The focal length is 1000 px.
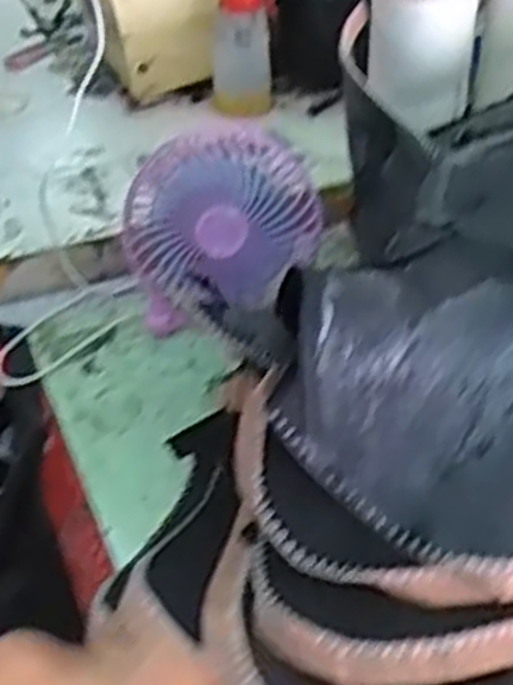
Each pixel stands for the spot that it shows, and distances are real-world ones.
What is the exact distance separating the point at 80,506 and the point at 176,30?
1.536ft

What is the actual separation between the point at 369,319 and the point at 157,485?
194mm

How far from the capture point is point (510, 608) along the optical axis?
0.424 metres

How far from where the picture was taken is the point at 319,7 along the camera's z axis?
0.888 meters

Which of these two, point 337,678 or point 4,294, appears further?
point 4,294

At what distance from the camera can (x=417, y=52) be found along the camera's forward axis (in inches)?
30.16

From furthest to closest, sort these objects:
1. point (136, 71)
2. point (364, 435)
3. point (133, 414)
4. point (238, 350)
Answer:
point (136, 71) → point (133, 414) → point (238, 350) → point (364, 435)

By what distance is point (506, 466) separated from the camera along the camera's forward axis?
44.6cm

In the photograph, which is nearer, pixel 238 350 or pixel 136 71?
pixel 238 350

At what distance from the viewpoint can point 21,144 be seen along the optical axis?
2.781ft

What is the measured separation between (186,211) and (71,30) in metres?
0.466

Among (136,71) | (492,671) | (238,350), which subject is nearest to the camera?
(492,671)

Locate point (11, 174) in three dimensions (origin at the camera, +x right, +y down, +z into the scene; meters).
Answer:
(-0.196, -0.136, 0.811)

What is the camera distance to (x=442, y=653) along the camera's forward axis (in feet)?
1.379

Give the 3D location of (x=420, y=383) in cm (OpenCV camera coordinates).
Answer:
(7.6, 1.9, 46.0)

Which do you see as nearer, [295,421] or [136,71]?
[295,421]

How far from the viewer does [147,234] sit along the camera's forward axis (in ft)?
2.237

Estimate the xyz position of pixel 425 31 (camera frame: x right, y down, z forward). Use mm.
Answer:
(131, -241, 759)

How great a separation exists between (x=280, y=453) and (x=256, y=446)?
0.040 feet

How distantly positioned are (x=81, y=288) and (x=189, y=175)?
12.3 cm

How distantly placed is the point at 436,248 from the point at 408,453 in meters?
0.109

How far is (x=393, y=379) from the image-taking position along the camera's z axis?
18.01 inches

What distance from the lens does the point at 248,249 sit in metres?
0.667
